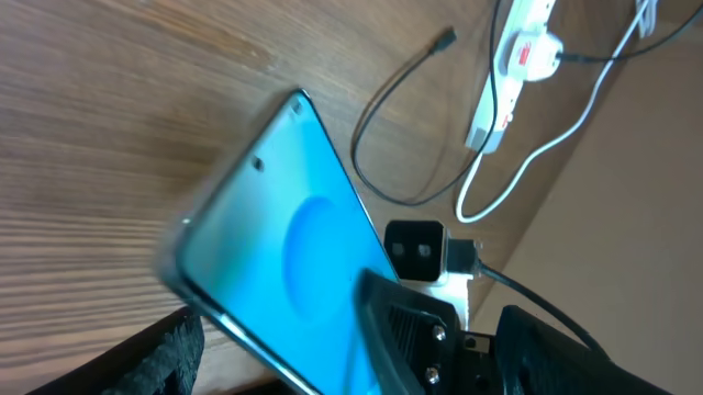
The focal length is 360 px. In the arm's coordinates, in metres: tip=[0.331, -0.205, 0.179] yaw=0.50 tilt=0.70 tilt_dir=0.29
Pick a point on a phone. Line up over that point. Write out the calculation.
Phone: at (271, 246)
Spot straight below the gripper: (307, 280)
Error right in the image ≈ -0.010 m
Error up in the image ≈ 0.018 m
Image right, in the arm's axes = (cos(yaw), sin(yaw)) = (cos(0.50), sin(0.50)) = (0.878, 0.479)
Image up, in the arm's axes = (-sin(yaw), cos(yaw)) = (-0.479, 0.878)
Move = error right × image right + error up × image up = -0.010 × (0.878, 0.479) + 0.018 × (-0.479, 0.878) = (-0.017, 0.011) m
New position = tip + move = (0.331, -0.205) + (-0.017, 0.011) = (0.314, -0.194) m
Length of the move = √((-0.017)² + 0.011²) = 0.02025 m
Lined up before the move (within 0.02 m)? 0.02025 ≥ 0.02, so no
